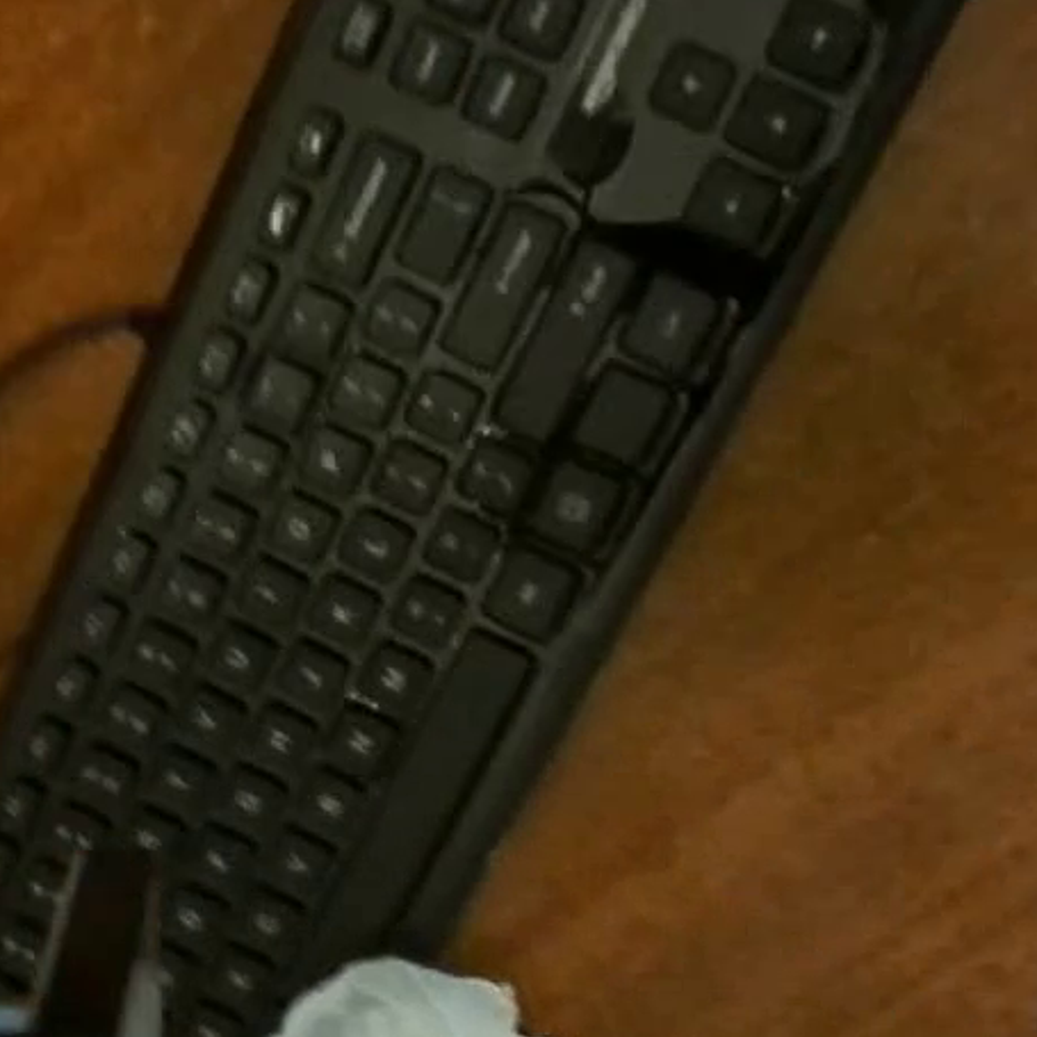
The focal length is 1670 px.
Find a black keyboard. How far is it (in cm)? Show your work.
Location: (580, 103)
Edges: (175, 312), (653, 568)
Apparent size = √((653 - 175)² + (568 - 312)²) = 542 px
Real size ≈ 13.5 cm
Depth = focal length × real size / apparent size = 1670 × 13.5 / 542 = 41.6 cm
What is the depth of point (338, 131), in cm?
40.2
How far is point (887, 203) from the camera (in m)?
0.382
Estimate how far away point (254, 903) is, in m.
0.446
